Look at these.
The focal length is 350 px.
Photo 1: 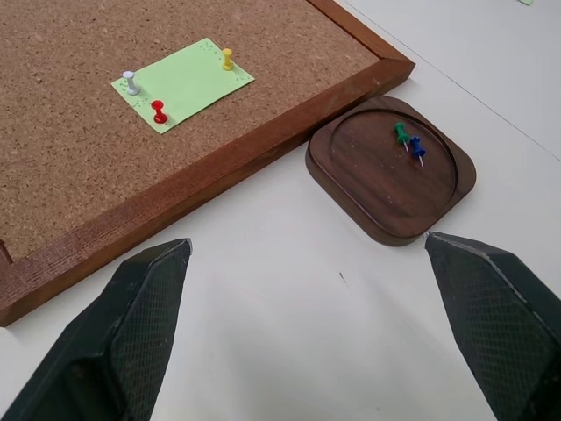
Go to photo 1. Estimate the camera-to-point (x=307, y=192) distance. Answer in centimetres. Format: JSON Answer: {"answer_cm": 21}
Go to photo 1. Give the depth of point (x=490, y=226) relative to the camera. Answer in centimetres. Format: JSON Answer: {"answer_cm": 21}
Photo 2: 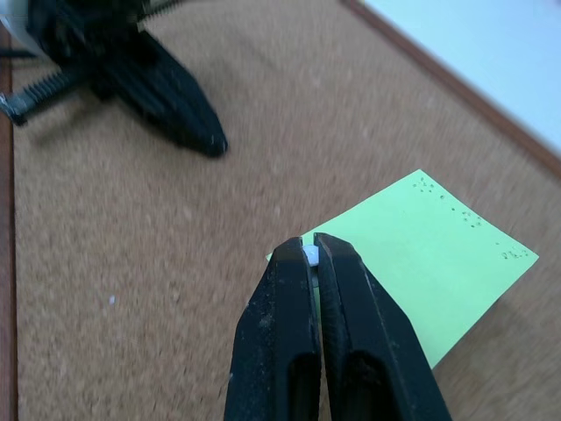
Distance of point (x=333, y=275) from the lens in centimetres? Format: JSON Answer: {"answer_cm": 8}
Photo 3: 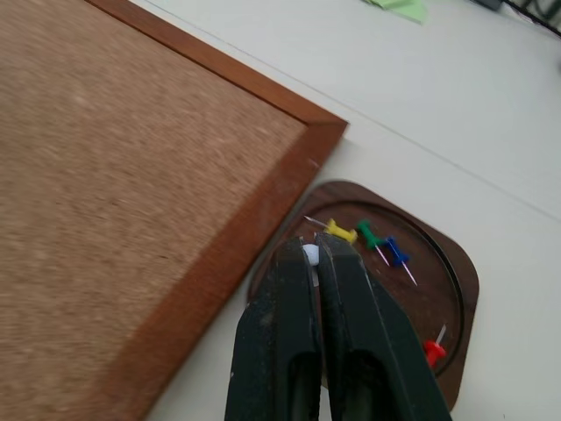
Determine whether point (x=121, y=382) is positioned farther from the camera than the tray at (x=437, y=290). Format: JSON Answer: {"answer": false}
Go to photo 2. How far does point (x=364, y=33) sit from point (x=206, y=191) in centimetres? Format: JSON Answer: {"answer_cm": 20}
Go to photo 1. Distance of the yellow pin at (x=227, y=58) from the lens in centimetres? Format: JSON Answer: {"answer_cm": 22}
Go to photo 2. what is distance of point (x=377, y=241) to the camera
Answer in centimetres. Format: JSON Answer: {"answer_cm": 12}
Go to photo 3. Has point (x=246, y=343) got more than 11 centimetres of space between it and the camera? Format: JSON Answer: {"answer": false}
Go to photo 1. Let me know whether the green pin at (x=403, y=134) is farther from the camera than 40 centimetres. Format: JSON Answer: {"answer": false}
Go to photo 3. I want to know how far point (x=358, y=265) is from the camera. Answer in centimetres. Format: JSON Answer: {"answer_cm": 8}
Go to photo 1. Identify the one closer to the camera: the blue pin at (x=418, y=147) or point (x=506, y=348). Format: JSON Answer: {"answer": "point (x=506, y=348)"}
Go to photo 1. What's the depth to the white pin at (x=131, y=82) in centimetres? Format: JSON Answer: {"answer_cm": 20}
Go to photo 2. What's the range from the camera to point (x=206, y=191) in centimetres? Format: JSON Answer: {"answer_cm": 17}
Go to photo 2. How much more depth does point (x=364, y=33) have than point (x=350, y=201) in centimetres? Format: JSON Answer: {"answer_cm": 10}
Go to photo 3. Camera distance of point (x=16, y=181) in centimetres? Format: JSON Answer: {"answer_cm": 13}
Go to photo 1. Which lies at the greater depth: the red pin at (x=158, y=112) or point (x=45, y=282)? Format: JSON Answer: {"answer": "red pin at (x=158, y=112)"}
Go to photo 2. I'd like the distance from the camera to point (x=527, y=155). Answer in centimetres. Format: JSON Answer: {"answer_cm": 20}
